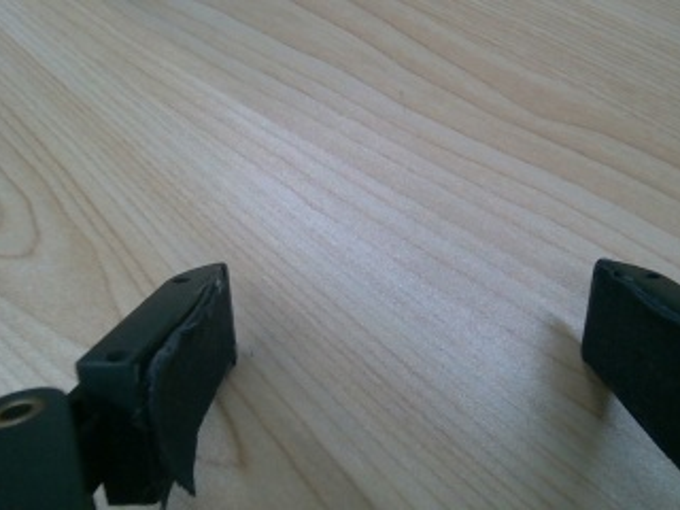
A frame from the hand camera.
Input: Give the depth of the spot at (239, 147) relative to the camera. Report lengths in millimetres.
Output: about 135 millimetres
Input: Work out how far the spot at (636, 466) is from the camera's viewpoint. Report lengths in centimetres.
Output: about 8.9 centimetres
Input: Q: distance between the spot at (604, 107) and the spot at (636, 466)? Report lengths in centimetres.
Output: about 10.3 centimetres
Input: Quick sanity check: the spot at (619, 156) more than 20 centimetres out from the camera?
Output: no
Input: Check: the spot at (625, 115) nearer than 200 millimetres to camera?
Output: yes
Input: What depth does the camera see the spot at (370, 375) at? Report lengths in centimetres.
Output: about 10.1 centimetres
